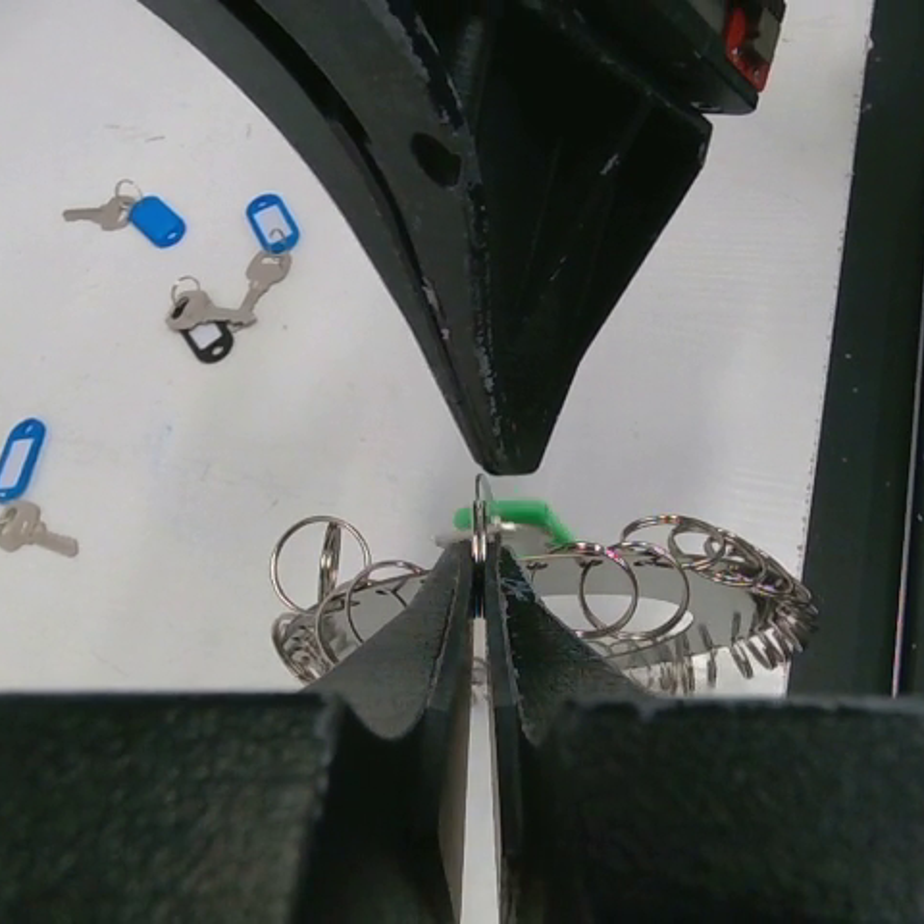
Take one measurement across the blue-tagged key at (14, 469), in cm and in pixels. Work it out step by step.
Real size ~ 4.6 cm
Edges: (2, 500), (34, 420)
Apparent size = sqrt((34 - 2)**2 + (500 - 420)**2) = 86 px
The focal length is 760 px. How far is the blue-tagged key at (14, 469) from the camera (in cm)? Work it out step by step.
Depth = focal length * real size / apparent size = 760 * 4.6 / 86 = 40.7 cm
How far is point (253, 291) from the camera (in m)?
0.402
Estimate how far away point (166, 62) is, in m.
0.511
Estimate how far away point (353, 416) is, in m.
0.355
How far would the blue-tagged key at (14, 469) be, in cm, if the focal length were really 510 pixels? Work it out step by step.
Depth = focal length * real size / apparent size = 510 * 4.6 / 86 = 27.3 cm
